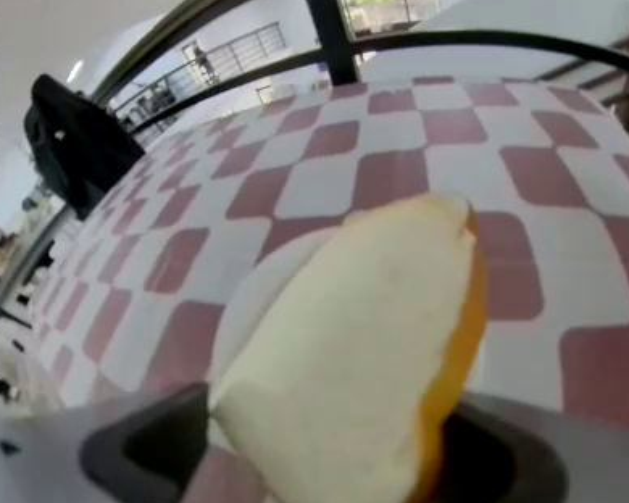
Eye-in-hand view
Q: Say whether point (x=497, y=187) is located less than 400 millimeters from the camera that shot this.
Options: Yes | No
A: Yes
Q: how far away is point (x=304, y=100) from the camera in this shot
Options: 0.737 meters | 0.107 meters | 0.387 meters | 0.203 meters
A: 0.387 meters
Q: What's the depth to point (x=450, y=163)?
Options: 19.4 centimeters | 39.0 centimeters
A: 19.4 centimeters
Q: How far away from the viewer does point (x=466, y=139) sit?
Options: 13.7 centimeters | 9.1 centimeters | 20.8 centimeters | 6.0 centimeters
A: 20.8 centimeters
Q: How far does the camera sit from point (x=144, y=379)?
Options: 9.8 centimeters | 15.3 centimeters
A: 15.3 centimeters
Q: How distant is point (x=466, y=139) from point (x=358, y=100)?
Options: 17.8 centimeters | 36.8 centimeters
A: 17.8 centimeters
